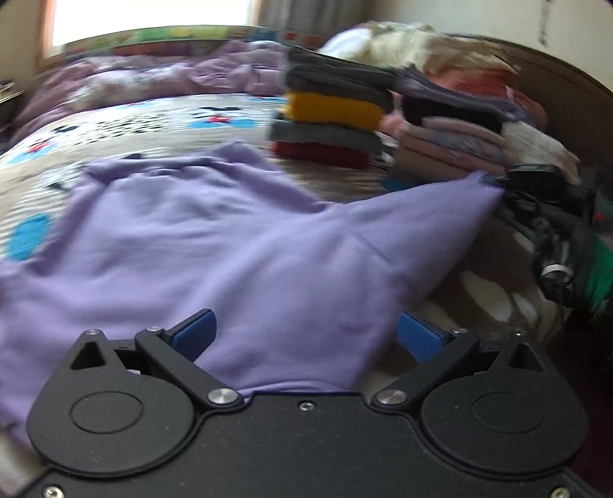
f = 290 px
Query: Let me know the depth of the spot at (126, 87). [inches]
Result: Roughly 39.2 inches.
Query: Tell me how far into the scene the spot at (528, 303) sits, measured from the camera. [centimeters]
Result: About 27.7 centimeters from the camera.
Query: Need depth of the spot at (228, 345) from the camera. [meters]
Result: It's 0.185 meters away.
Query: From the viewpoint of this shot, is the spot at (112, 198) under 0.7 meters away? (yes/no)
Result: Yes.
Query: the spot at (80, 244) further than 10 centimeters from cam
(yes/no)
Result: Yes.
